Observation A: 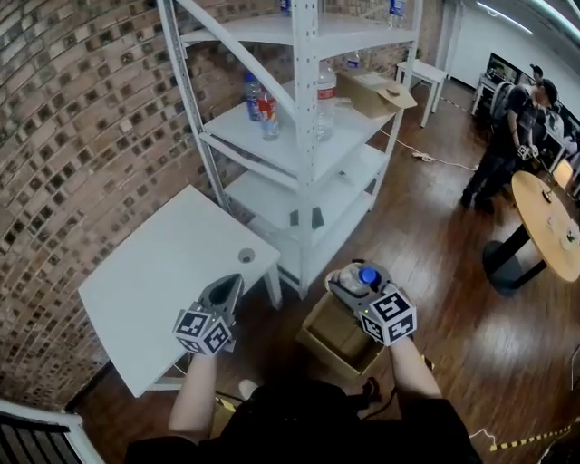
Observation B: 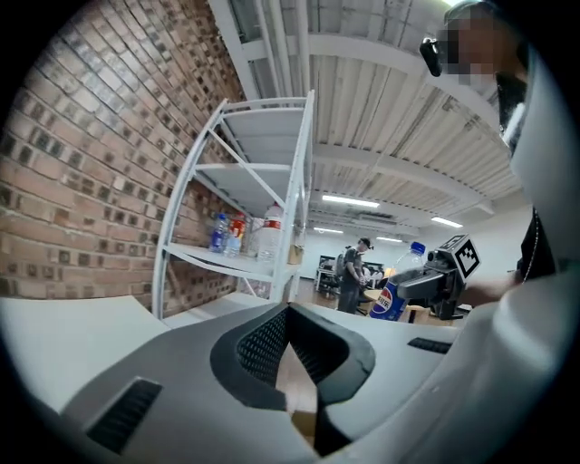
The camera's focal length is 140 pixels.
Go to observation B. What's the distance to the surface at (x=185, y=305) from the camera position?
Its depth is about 70 cm.
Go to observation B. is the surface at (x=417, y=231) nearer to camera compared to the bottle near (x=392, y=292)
no
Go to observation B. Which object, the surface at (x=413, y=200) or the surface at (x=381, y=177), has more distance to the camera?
The surface at (x=413, y=200) is the farther one.
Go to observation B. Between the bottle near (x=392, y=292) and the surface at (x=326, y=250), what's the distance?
It comes to 502 cm.
